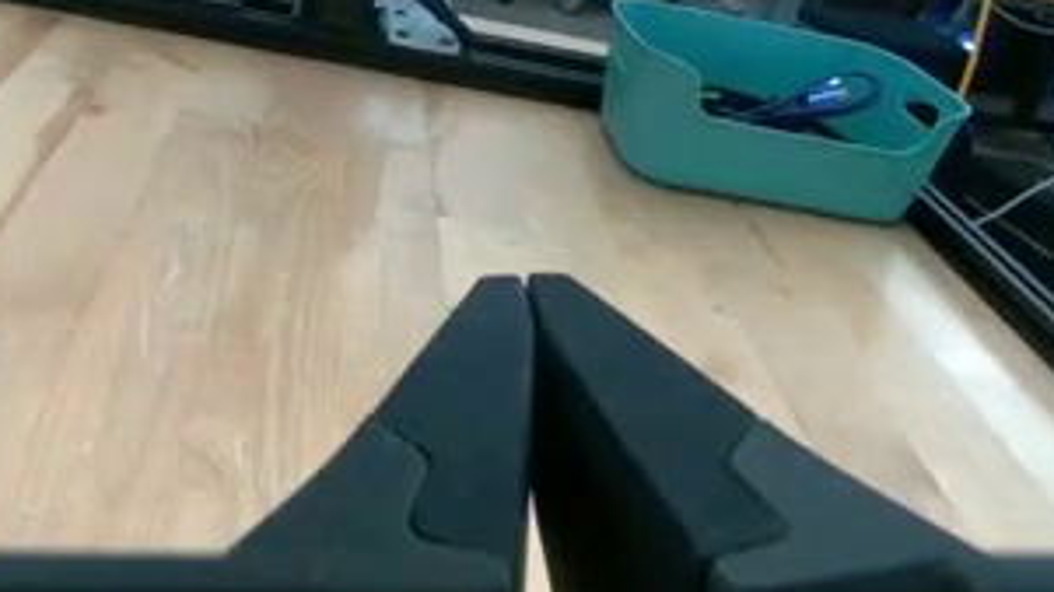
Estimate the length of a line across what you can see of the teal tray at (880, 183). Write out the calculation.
Actual size ~ 19.2 cm
Edges: (606, 82), (943, 147)
Size in pixels = sqrt((943 - 606)**2 + (147 - 82)**2) = 343 px
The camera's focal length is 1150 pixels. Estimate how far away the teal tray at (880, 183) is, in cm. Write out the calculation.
Distance from the camera = focal length * actual size / size in pixels = 1150 * 19.2 / 343 = 64.4 cm
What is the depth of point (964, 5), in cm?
277.6
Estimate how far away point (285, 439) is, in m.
0.37
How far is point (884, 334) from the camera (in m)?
0.54
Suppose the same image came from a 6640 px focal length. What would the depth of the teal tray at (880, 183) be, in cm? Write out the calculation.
Distance from the camera = focal length * actual size / size in pixels = 6640 * 19.2 / 343 = 371.7 cm
